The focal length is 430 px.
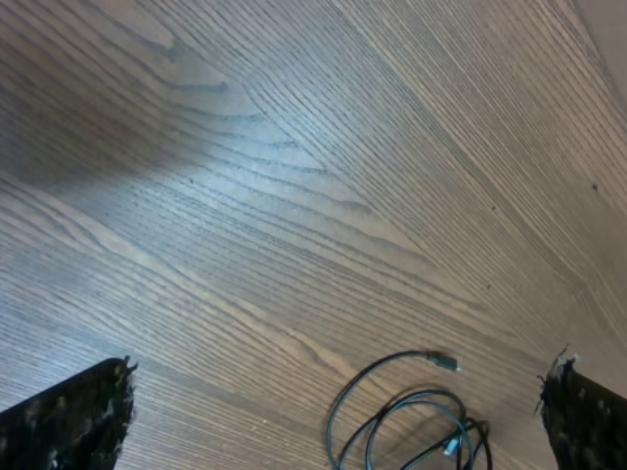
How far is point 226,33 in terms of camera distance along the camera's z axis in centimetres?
27.4

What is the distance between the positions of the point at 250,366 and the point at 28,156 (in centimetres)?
21.6

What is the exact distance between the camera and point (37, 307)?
28.6 centimetres

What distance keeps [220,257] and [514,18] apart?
30.8 cm

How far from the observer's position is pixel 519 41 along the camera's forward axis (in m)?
0.35

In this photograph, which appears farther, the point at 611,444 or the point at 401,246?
the point at 401,246

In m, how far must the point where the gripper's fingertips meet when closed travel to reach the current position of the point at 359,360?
0.31

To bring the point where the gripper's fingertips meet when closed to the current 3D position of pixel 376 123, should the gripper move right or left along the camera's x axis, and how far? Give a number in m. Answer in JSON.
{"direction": "right", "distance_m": 0.044}

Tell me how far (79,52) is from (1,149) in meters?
0.07

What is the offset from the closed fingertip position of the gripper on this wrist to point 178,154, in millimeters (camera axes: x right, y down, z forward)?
(-94, -87, 192)

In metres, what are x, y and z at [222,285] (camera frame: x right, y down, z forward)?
(-0.068, 0.038, 0.326)

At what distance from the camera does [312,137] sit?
0.31m

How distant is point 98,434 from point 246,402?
0.30 m

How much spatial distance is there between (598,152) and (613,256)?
0.472 feet

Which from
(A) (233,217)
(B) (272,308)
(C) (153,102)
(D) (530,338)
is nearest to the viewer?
(C) (153,102)

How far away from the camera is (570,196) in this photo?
427mm

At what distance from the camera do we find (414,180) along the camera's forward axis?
0.35m

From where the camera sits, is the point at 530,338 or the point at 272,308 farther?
the point at 530,338

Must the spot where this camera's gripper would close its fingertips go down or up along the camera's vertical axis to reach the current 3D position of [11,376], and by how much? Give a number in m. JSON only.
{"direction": "down", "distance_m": 0.061}

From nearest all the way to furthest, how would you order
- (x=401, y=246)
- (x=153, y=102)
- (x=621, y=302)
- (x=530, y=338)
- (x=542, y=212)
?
(x=153, y=102) < (x=401, y=246) < (x=542, y=212) < (x=530, y=338) < (x=621, y=302)

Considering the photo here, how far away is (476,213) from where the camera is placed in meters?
0.39

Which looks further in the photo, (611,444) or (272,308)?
(272,308)

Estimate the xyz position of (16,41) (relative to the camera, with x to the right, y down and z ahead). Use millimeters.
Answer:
(-161, -106, 241)

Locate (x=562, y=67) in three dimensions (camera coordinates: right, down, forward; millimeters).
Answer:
(229, -154, 372)

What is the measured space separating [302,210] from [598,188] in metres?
0.34

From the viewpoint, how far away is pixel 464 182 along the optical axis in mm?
374

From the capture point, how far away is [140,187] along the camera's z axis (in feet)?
0.93
